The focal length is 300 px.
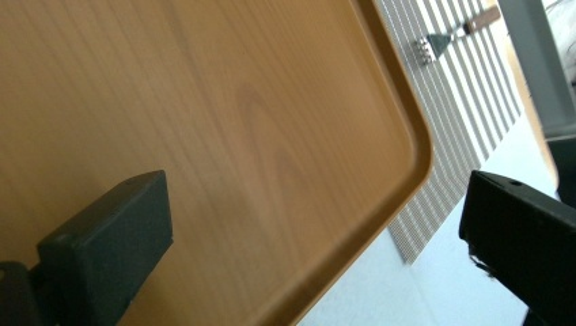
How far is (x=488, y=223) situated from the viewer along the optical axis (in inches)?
3.21

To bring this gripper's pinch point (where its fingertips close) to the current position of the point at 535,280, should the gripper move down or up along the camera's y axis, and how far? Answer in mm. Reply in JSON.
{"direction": "down", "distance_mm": 21}

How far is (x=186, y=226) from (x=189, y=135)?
41mm

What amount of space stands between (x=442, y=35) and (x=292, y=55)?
6.94 inches

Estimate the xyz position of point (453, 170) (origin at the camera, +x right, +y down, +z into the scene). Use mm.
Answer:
(146, 7, 259)

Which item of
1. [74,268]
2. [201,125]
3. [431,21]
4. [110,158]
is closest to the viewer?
[74,268]

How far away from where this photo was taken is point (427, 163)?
22.0 cm

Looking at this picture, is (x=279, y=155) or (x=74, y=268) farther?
(x=279, y=155)

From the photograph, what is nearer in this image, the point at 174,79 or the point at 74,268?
the point at 74,268

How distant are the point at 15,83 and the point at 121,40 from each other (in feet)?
0.135

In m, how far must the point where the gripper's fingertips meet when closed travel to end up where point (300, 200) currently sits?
0.055

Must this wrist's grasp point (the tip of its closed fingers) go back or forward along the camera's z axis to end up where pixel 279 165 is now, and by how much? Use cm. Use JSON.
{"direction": "forward", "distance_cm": 4.8}

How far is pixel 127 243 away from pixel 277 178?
9.7 centimetres

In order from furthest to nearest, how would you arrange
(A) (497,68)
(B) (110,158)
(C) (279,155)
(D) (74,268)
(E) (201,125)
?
(A) (497,68)
(C) (279,155)
(E) (201,125)
(B) (110,158)
(D) (74,268)

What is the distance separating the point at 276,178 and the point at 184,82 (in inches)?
2.61

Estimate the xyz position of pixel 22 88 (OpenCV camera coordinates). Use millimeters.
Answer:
(-96, -27, 106)

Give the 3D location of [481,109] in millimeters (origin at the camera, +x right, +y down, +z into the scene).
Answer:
(201, -55, 304)

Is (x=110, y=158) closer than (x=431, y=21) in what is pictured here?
Yes

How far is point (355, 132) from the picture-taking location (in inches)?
7.66

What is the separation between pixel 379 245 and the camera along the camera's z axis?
0.655 feet

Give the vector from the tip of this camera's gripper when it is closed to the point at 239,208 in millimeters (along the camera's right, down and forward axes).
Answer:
(-32, 16, 33)

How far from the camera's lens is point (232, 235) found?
142mm

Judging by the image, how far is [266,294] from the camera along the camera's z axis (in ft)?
0.485

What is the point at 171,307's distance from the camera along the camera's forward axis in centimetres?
12.4

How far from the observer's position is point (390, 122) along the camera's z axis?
0.704 feet

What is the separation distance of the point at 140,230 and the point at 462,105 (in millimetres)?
303

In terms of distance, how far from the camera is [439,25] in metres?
0.278
